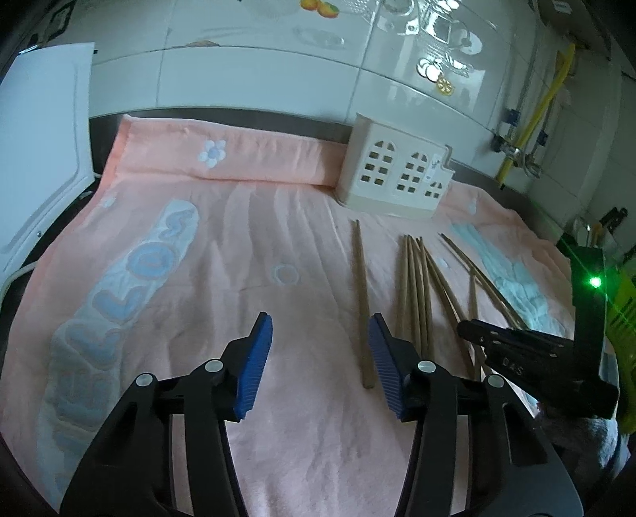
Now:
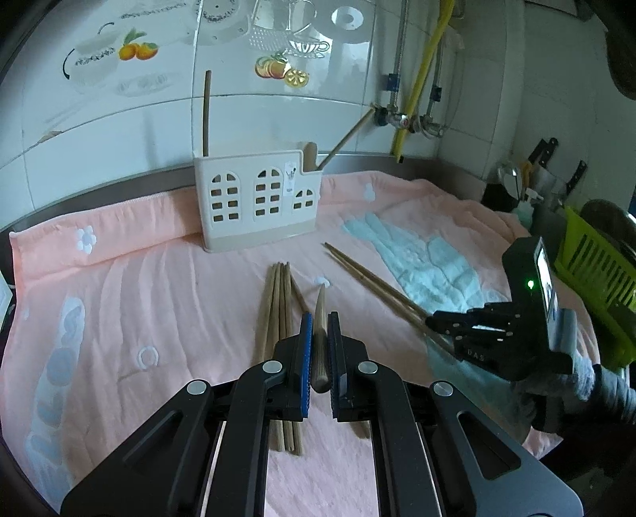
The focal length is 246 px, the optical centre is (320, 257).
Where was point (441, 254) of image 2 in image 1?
[522, 276]
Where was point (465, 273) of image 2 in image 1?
[538, 297]
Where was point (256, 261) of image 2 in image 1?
[389, 228]
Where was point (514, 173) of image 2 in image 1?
[588, 228]
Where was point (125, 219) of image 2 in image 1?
[266, 148]
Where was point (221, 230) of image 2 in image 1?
[363, 190]
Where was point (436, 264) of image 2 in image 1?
[519, 281]
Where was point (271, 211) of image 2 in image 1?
[409, 190]
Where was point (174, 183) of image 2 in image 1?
[325, 135]
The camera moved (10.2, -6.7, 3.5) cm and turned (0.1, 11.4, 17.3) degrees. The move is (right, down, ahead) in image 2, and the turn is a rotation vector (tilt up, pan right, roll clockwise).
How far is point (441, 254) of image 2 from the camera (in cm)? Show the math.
Match in image 1: (522, 276)
Lens distortion: too large to triangulate
Depth by eye ≈ 40.5 cm
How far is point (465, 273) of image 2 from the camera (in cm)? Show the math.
Match in image 1: (538, 297)
Lens distortion: too large to triangulate
Depth by eye ≈ 36.0 cm
